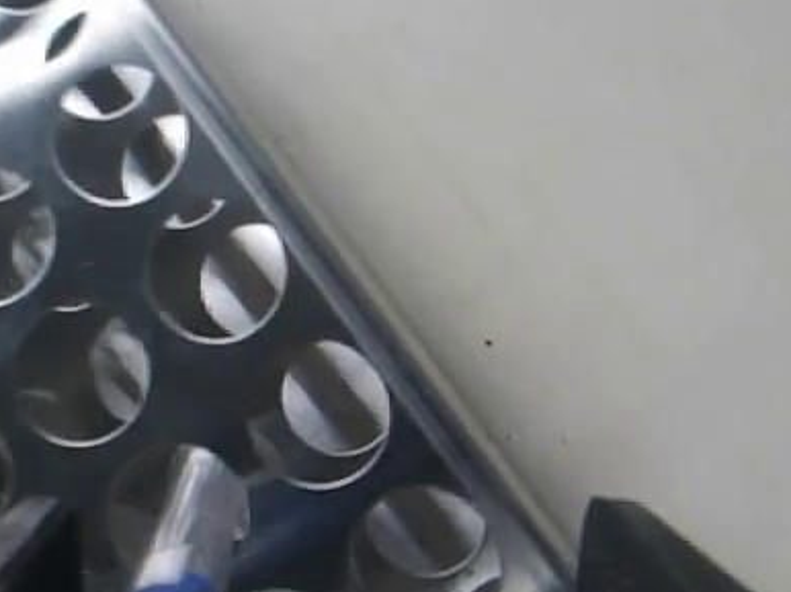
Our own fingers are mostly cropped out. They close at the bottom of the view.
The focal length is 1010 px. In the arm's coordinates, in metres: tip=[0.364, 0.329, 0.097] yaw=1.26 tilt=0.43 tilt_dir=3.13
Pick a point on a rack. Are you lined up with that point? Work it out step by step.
Rack: pixel (324, 285)
Spot straight below the gripper: (353, 532)
Error right in the picture ≈ -0.005 m
Error up in the picture ≈ 0.036 m
Picture right, in the arm's axes = (cos(yaw), sin(yaw)) = (cos(1.26), sin(1.26)) = (0.306, 0.952)
Picture up, in the arm's axes = (-sin(yaw), cos(yaw)) = (-0.952, 0.306)
Move = error right * picture right + error up * picture up = -0.005 * (0.306, 0.952) + 0.036 * (-0.952, 0.306) = (-0.036, 0.006) m
Goal = tip + move = (0.364, 0.329) + (-0.036, 0.006) = (0.328, 0.335) m
Length of the move = sqrt((-0.036)^2 + 0.006^2) = 0.036 m
Lined up (within 0.02 m)? 0.036 >= 0.02, so no
